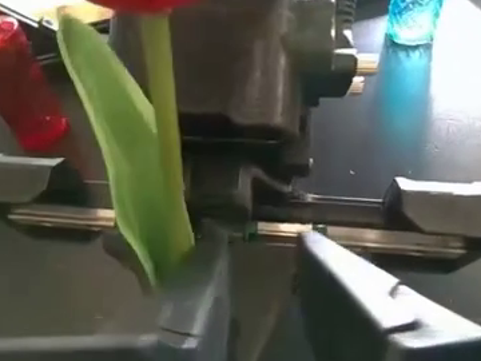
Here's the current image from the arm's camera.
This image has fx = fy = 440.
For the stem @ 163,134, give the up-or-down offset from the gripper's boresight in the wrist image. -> Up: 1.3 in
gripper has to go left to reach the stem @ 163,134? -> Yes
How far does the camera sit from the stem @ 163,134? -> Around 3.3 in
